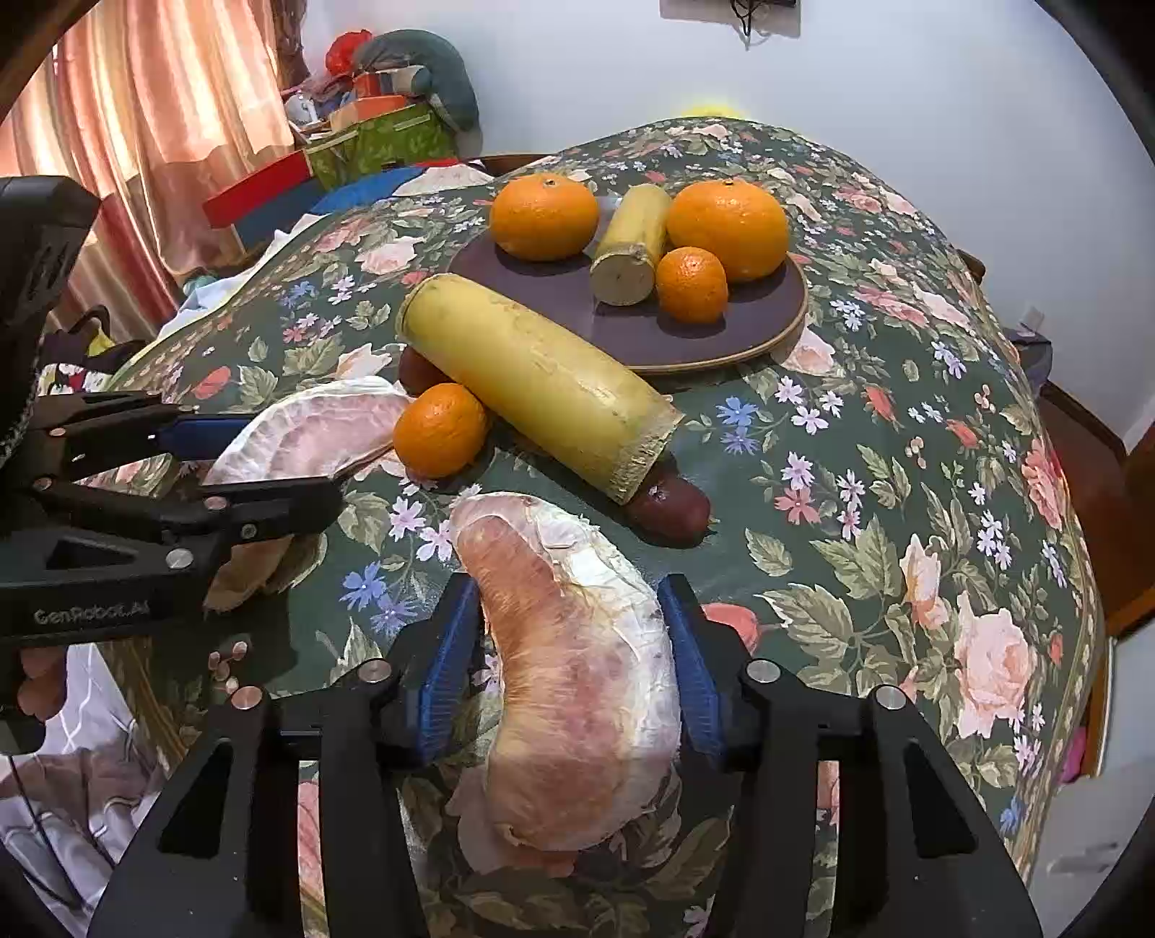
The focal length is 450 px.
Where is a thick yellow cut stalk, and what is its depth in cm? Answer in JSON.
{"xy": [559, 389], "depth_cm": 12.6}
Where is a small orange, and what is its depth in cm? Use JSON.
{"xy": [439, 434], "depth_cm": 13.7}
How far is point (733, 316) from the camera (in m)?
0.199
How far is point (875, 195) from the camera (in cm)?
36.5
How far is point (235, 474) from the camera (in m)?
0.128
